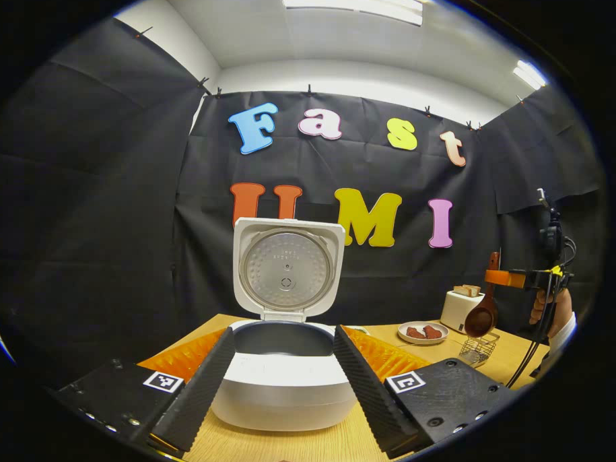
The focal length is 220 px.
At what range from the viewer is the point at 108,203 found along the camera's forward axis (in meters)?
0.486

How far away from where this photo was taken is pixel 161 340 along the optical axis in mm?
652

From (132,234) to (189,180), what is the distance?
1.265 ft

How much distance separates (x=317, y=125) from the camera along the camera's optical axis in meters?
0.950

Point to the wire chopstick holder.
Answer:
[476, 349]

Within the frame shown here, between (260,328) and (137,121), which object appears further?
(137,121)

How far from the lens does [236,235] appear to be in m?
0.402

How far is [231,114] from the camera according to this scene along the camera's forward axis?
0.936 meters

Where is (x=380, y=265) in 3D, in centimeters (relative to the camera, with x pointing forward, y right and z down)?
(92.5, 32.8, 17.2)

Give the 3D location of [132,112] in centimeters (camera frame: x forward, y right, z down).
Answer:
(49.1, -66.2, -53.5)

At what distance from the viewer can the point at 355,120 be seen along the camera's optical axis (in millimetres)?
958

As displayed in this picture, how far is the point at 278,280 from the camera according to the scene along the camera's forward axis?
42.9 centimetres

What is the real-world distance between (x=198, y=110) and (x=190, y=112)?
121mm

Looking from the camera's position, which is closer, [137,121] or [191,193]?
[137,121]

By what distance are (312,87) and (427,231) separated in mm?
1096

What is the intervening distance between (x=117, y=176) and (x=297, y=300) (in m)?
0.757

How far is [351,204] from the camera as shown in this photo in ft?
3.063

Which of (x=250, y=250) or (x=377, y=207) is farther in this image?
(x=377, y=207)

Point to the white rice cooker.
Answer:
(283, 395)
